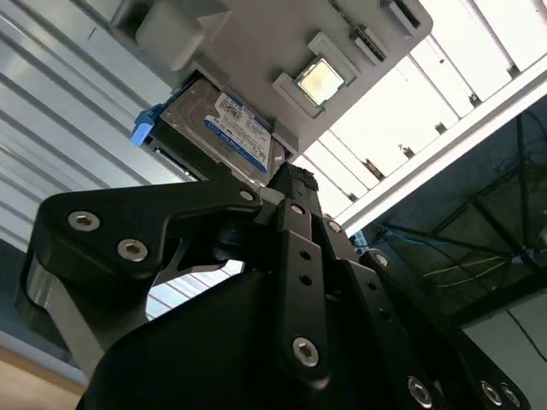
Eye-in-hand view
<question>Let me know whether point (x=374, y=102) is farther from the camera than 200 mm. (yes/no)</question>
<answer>Yes.</answer>
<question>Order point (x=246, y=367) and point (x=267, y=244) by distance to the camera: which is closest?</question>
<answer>point (x=246, y=367)</answer>
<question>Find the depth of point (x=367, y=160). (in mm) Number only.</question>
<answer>380</answer>
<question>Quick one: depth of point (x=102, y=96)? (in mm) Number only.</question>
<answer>352</answer>
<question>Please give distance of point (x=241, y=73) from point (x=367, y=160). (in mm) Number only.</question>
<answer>167</answer>
